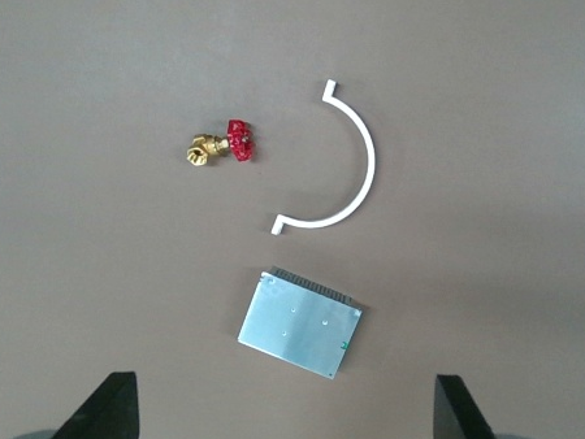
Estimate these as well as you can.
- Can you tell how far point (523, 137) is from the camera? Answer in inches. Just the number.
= 23.1
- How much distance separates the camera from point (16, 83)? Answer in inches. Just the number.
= 26.2
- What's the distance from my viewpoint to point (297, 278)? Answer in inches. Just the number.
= 25.4
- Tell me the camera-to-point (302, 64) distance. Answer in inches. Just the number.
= 24.0
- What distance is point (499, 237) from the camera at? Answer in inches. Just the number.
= 24.0
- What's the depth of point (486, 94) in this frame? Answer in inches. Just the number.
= 23.0
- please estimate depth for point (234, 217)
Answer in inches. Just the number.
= 25.8
